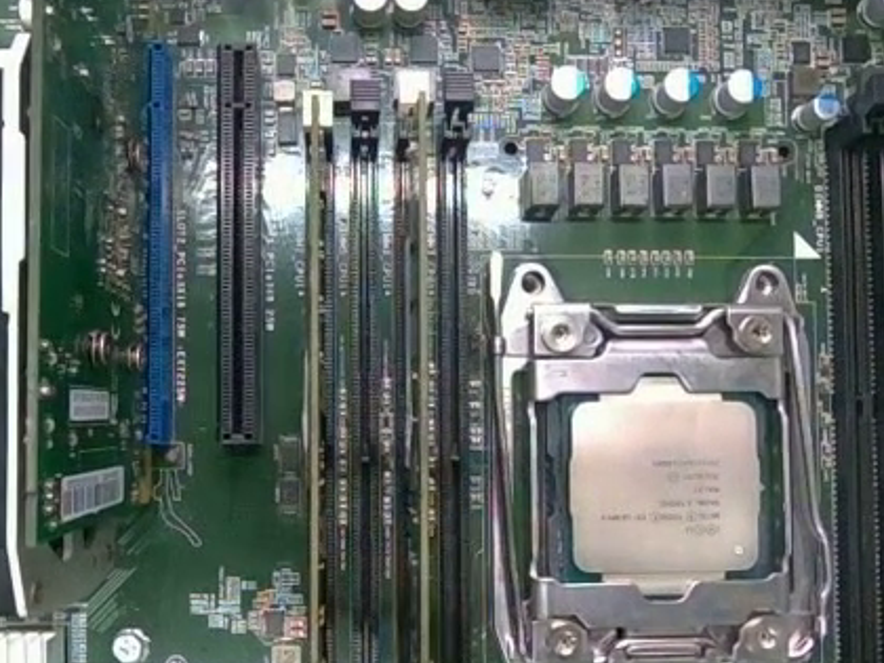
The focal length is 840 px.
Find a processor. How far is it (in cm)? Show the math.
Pixel: (664, 489)
Endpoints: (665, 379), (665, 588)
Size in the image = 588 - 379 = 209 px
True size ≈ 4.7 cm
Depth = focal length * true size / size in the image = 840 * 4.7 / 209 = 18.9 cm
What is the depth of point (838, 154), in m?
0.20
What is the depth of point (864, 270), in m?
0.20
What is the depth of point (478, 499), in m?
0.19
